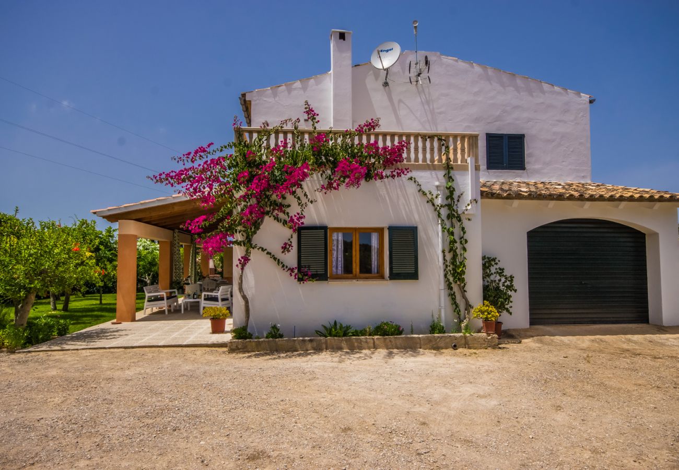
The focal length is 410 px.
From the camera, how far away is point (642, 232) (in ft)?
33.6

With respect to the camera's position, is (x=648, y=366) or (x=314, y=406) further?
(x=648, y=366)

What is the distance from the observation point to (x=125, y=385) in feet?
18.4

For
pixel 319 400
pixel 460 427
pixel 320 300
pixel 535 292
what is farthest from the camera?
pixel 535 292

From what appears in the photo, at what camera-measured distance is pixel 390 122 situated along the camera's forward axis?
12016 mm

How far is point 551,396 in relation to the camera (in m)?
5.13

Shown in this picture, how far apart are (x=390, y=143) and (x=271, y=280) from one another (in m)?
3.80

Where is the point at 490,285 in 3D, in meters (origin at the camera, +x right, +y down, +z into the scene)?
(3.37, 1.13, 9.10)

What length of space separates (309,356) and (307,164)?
356 cm

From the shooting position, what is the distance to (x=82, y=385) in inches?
223

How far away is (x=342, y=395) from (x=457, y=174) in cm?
549

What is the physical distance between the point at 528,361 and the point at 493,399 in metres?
2.31

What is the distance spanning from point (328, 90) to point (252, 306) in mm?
7078

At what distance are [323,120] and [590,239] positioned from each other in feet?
25.4

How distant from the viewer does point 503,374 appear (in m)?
6.16

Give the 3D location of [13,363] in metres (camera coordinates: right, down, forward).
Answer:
(-5.55, 2.18, 6.93)

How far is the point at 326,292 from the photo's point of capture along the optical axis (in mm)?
8281

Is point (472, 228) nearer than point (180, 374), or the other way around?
point (180, 374)

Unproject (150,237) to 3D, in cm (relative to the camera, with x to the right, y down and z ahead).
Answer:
(-561, 7, 1207)

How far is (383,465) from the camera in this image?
3.35 m

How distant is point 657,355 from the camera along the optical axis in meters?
7.47

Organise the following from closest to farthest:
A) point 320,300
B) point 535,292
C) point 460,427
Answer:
point 460,427, point 320,300, point 535,292
